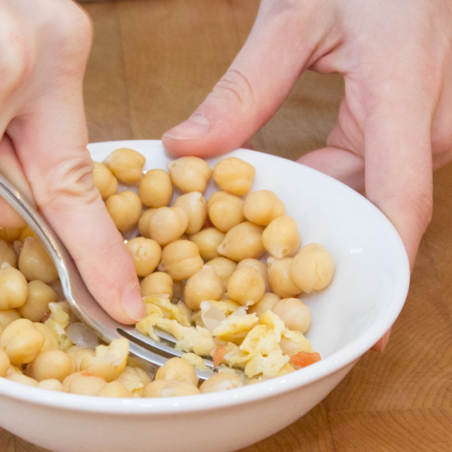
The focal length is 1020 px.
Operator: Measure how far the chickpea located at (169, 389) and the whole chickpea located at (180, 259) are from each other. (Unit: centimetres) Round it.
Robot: The vector from the chickpea located at (169, 389) to the whole chickpea located at (180, 259) has a length of 8 cm.
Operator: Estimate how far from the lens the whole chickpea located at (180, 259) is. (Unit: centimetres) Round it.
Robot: The whole chickpea located at (180, 259) has a depth from the camera of 33 cm.
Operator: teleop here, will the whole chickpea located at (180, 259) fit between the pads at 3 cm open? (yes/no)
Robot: Yes.
